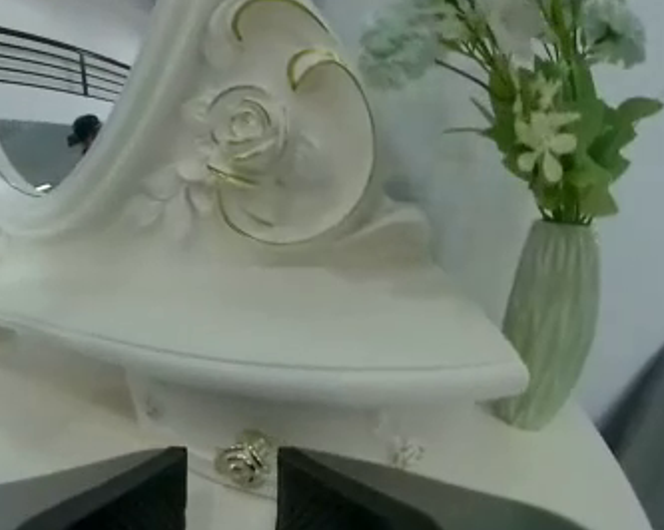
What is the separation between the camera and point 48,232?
23.2cm

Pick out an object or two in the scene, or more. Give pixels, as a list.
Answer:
- narrow shelf [240, 331]
- shallow drawer [320, 427]

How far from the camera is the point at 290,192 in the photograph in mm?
207

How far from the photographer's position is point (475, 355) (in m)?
0.101

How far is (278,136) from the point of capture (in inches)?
7.34

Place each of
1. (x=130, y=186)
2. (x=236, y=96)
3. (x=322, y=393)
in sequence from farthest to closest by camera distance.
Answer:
(x=130, y=186) > (x=236, y=96) > (x=322, y=393)

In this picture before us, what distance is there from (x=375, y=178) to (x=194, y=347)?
0.506 ft

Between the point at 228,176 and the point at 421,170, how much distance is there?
0.418ft

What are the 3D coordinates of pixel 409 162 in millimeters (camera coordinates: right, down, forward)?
(52, -66, 204)

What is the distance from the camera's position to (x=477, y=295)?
0.215 metres

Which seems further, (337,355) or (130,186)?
(130,186)

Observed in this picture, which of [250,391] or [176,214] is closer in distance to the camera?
[250,391]

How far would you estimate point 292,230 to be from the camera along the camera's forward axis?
21.4cm

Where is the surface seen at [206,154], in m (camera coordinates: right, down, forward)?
(-0.087, -0.084, 0.204)

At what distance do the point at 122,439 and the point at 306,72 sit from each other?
28.3 centimetres

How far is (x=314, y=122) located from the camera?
0.197 m

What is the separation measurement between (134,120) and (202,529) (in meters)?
0.286

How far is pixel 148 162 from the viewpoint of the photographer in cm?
21.1
